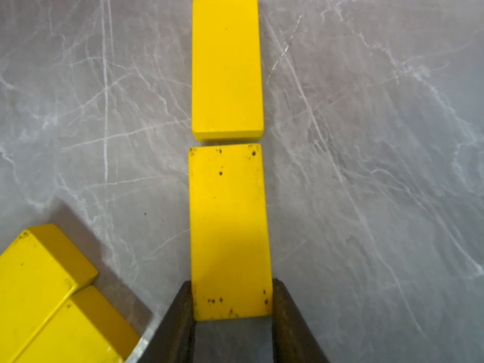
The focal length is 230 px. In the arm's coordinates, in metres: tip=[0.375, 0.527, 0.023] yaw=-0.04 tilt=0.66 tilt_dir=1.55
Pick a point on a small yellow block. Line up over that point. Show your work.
Small yellow block: pixel (86, 341)
Going straight down, the gripper lands at: (235, 294)
Gap right in the image ≈ -0.055 m
Gap up in the image ≈ -0.012 m
Image right, in the arm's axes = (cos(yaw), sin(yaw)) = (cos(-0.04), sin(-0.04)) = (0.999, -0.040)
Image up, in the arm's axes = (-sin(yaw), cos(yaw)) = (0.040, 0.999)
Move = gap right × image right + gap up × image up = -0.055 × (0.999, -0.040) + (-0.012) × (0.040, 0.999) = (-0.055, -0.010) m
New position = tip + move = (0.375, 0.527) + (-0.055, -0.010) = (0.320, 0.517) m
Distance to move = √((-0.055)² + (-0.010)²) = 0.056 m
Lined up already (within 0.02 m)? 0.056 ≥ 0.02, so no
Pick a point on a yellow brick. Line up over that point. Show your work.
Yellow brick: pixel (42, 269)
Going straight down, the gripper lands at: (235, 294)
Gap right in the image ≈ -0.073 m
Gap up in the image ≈ 0.010 m
Image right, in the arm's axes = (cos(yaw), sin(yaw)) = (cos(-0.04), sin(-0.04)) = (0.999, -0.040)
Image up, in the arm's axes = (-sin(yaw), cos(yaw)) = (0.040, 0.999)
Move = gap right × image right + gap up × image up = -0.073 × (0.999, -0.040) + 0.010 × (0.040, 0.999) = (-0.073, 0.013) m
New position = tip + move = (0.375, 0.527) + (-0.073, 0.013) = (0.302, 0.540) m
Distance to move = √((-0.073)² + 0.013²) = 0.074 m
Lined up already (within 0.02 m)? 0.074 ≥ 0.02, so no
